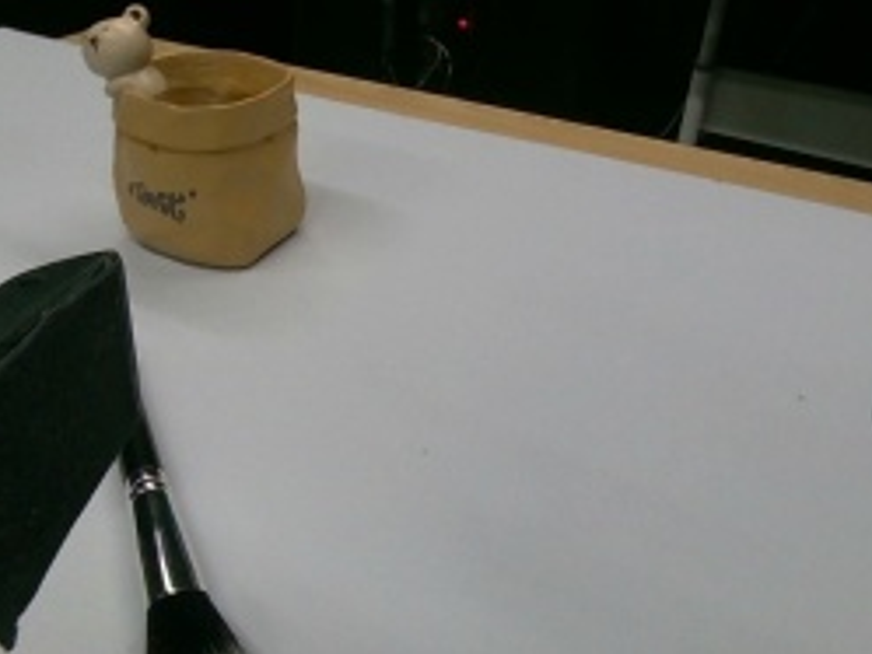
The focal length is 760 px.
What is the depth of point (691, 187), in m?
0.418
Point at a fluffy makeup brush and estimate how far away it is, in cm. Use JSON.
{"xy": [176, 617], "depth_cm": 17.8}
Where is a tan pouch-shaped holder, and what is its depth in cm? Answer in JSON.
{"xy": [208, 187], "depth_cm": 31.2}
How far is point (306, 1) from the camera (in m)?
1.600
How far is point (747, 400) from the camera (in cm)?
27.0
